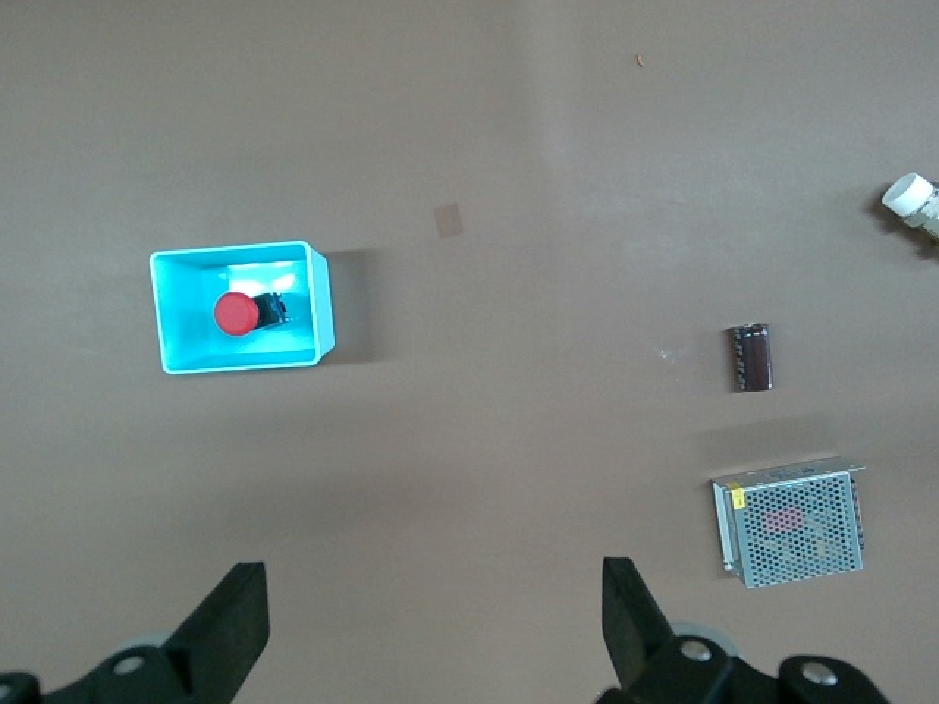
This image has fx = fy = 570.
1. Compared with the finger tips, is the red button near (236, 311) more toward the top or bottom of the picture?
Top.
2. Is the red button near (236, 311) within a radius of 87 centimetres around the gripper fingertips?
Yes.
